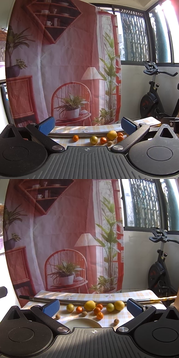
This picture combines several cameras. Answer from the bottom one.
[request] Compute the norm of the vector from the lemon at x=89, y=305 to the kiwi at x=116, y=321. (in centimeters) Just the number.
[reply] 17.5
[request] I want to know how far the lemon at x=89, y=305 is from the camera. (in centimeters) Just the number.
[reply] 55.4
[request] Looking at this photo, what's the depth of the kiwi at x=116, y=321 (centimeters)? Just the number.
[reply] 44.6
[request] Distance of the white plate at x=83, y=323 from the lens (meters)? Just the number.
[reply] 0.468
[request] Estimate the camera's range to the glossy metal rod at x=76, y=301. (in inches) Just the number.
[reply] 24.5
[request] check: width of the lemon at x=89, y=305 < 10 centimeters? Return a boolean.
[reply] true
